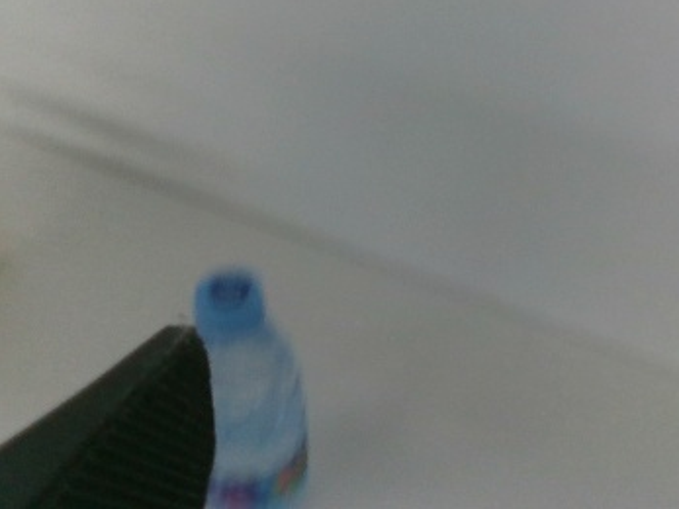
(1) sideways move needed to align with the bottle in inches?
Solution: 3.7 inches to the left, more or less.
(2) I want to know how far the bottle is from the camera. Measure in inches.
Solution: Close to 16.5 inches.
